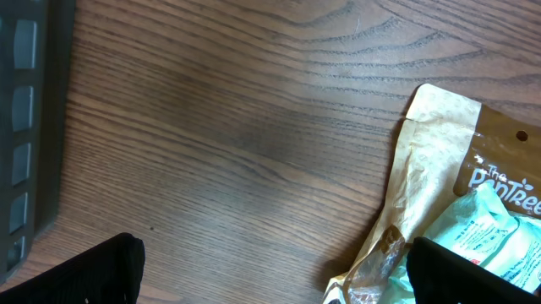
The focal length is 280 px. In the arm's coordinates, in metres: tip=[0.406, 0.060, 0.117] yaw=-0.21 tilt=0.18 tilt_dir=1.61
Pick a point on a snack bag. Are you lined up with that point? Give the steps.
Snack bag: at (467, 147)
Where the gripper would land: (277, 152)
Offset right in the picture ≈ 0.132 m
Offset up in the picture ≈ 0.011 m
Picture right, in the arm's axes = (cos(yaw), sin(yaw)) = (cos(-0.21), sin(-0.21)) = (0.978, -0.208)
Picture up, in the arm's axes = (-sin(yaw), cos(yaw)) = (0.208, 0.978)
Move = offset right × picture right + offset up × picture up = 0.132 × (0.978, -0.208) + 0.011 × (0.208, 0.978) = (0.131, -0.017) m
New position = tip + move = (0.406, 0.060) + (0.131, -0.017) = (0.537, 0.043) m
Length of the move = √(0.131² + (-0.017)²) = 0.132 m
Lined up (within 0.02 m)? 0.132 ≥ 0.02, so no
